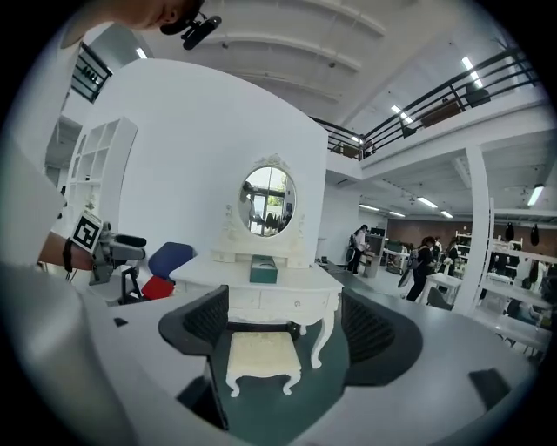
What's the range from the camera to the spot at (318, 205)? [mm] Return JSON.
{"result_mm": 1101}

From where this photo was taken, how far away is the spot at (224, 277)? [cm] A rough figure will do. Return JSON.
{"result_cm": 64}

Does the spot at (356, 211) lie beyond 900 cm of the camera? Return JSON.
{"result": false}

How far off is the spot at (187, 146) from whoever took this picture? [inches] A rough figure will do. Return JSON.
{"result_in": 33}

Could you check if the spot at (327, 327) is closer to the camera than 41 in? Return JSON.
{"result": true}

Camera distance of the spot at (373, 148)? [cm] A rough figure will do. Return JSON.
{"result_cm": 287}

